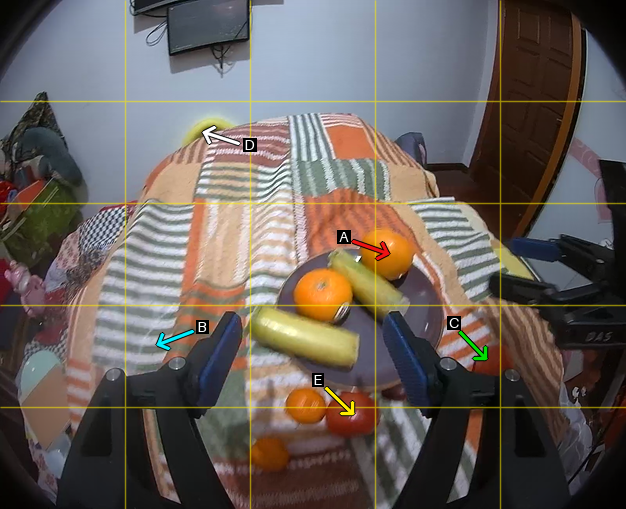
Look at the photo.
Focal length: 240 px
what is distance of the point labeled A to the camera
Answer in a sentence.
Along the camera's viewing axis, the point labeled A is 26.4 cm out.
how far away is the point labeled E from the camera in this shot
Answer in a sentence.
The distance between the lens and the point labeled E is 16.1 cm.
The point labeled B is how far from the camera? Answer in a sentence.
Measured from the camera, the point labeled B is 23.6 cm away.
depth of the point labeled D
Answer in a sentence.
In camera coordinates, the point labeled D has a depth of 106.4 cm.
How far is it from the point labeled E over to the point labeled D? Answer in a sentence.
The actual distance between the point labeled E and the point labeled D is close to 133.0 cm.
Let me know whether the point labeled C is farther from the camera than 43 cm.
no
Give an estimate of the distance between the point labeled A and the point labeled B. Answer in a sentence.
The vector from the point labeled A to the point labeled B has a length of 29.7 cm.
